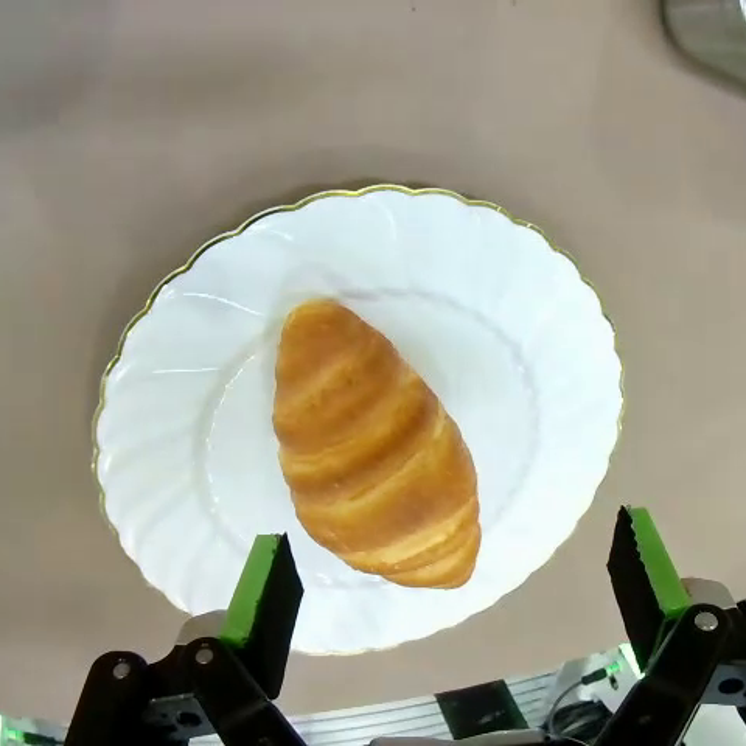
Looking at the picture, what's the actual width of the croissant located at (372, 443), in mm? 65 millimeters.
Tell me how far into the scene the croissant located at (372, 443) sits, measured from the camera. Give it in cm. 18.5 centimeters.
